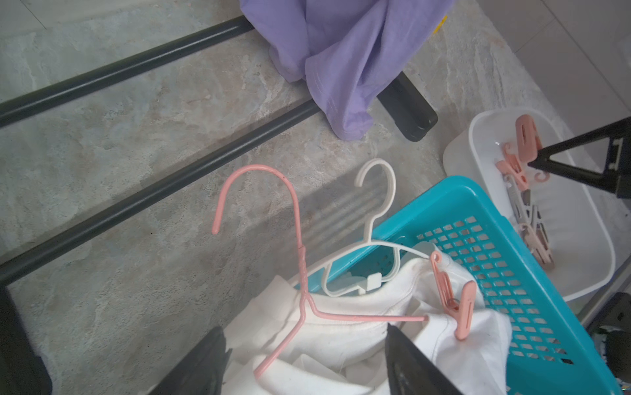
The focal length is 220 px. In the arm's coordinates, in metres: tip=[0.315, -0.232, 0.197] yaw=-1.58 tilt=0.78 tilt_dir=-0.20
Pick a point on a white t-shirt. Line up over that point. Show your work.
White t-shirt: pixel (359, 331)
Going straight down, the gripper lands at: (290, 311)
Error right in the picture ≈ 0.059 m
Error up in the picture ≈ -0.018 m
Picture right, in the arm's axes = (cos(yaw), sin(yaw)) = (cos(-1.58), sin(-1.58)) = (-0.009, -1.000)
Picture up, in the arm's axes = (-sin(yaw), cos(yaw)) = (1.000, -0.009)
Move = error right · picture right + error up · picture up = 0.059 · (-0.009, -1.000) + (-0.018) · (1.000, -0.009) = (-0.019, -0.059) m
Target = tip + move = (0.315, -0.232) + (-0.019, -0.059) = (0.296, -0.291) m
Length of the move = √((-0.019)² + (-0.059)²) = 0.062 m
Lined up before moving (within 0.02 m)? 0.062 ≥ 0.02, so no
